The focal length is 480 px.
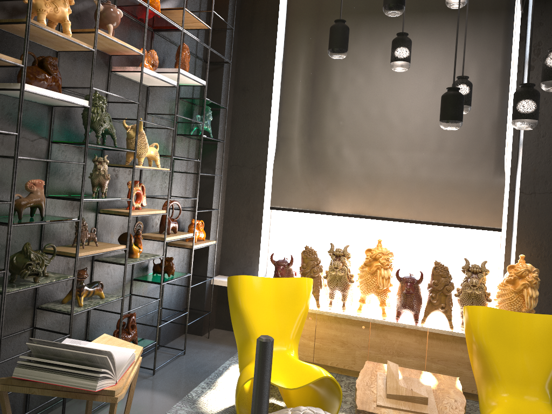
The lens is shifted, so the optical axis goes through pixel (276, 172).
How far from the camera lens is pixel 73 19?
302 centimetres

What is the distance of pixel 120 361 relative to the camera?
243 cm

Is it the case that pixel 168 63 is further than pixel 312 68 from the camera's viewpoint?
No

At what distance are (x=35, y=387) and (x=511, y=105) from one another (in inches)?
168

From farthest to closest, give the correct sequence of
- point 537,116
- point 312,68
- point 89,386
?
1. point 312,68
2. point 537,116
3. point 89,386

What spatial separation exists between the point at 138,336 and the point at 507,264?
3.25m

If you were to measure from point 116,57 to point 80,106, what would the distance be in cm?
75

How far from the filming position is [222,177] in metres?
4.96

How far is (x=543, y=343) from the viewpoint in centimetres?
297

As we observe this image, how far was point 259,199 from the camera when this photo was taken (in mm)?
4934

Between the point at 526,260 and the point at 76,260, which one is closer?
the point at 76,260

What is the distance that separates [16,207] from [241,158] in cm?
272

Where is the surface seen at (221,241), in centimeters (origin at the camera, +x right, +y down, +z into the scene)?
(-57, 73, 504)

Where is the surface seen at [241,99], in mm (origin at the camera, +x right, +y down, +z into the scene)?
(-368, -772, 5041)

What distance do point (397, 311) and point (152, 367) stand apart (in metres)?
2.05

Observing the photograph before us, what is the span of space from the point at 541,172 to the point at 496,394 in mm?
1927

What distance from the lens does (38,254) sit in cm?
256

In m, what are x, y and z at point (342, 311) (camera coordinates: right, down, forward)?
(0.56, 1.19, 4.06)

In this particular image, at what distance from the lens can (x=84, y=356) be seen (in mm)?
2200

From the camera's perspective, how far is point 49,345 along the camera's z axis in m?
2.21

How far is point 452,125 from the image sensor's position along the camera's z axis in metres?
29.5

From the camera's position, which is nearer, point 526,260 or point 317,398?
point 317,398

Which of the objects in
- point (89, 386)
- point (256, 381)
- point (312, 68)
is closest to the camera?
point (256, 381)
